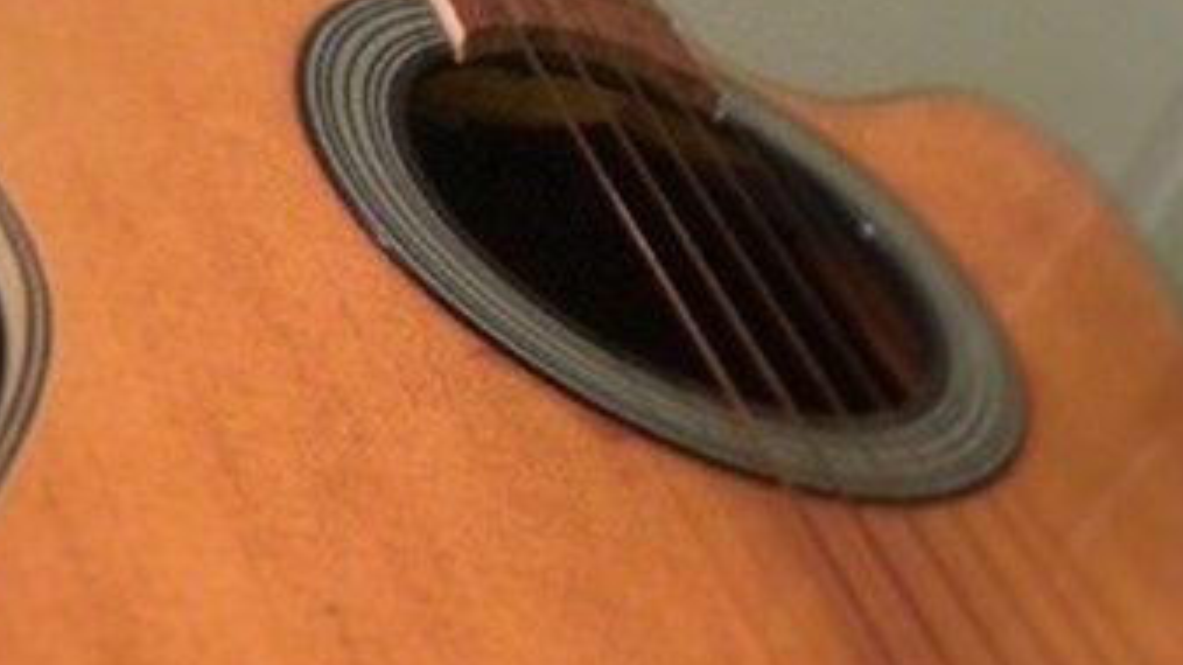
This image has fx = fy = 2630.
Prompt: What's the z-distance of the sound hole located at (726,236) from the camera?
Response: 54.9 cm

Prompt: Let me know the length of the sound hole located at (726,236).
Response: 16.6 cm

